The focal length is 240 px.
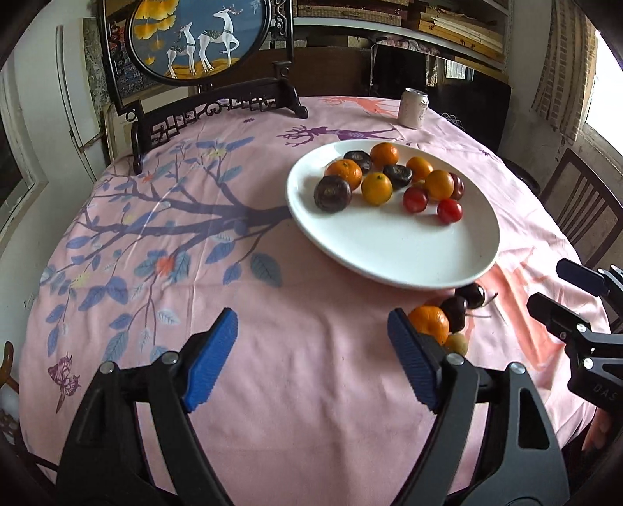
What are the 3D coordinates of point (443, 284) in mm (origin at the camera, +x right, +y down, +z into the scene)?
(104, 29, 167)

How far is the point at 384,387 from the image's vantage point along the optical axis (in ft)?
0.488

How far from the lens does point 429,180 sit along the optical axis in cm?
24.2

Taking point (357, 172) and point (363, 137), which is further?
point (363, 137)

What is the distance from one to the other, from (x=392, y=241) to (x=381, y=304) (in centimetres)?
7.0

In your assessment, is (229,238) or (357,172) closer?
(229,238)

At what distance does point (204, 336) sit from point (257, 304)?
0.106 m

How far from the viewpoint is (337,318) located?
188 millimetres

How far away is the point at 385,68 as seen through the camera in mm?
2143

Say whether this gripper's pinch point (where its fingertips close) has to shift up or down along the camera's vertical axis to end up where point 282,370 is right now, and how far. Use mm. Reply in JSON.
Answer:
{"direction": "down", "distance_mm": 57}

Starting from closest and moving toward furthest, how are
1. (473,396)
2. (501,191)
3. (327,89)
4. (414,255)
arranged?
(473,396) < (414,255) < (501,191) < (327,89)

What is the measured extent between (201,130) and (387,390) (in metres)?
0.558

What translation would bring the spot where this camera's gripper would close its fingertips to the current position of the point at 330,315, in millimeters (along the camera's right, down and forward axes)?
(16, 21, 59)

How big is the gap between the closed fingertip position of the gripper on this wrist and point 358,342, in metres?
0.069

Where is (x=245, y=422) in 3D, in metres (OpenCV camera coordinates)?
(-0.047, 0.123, 0.130)

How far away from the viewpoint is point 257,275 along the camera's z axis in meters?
0.214

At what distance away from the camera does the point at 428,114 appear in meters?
0.545

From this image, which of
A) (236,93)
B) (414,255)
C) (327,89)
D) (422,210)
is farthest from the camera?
(327,89)

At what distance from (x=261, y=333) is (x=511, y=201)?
0.423 meters

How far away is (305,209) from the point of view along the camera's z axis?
0.803ft

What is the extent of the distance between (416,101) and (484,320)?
0.461m

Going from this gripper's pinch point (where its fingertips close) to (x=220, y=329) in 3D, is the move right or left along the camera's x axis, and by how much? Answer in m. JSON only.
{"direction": "left", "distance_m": 0.041}

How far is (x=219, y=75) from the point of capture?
37.8cm

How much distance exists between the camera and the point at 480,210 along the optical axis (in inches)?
9.67

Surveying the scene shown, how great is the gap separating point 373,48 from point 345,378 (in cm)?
125.7

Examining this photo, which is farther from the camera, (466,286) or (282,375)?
(466,286)

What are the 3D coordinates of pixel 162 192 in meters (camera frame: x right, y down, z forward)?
(-0.224, -0.083, 0.305)
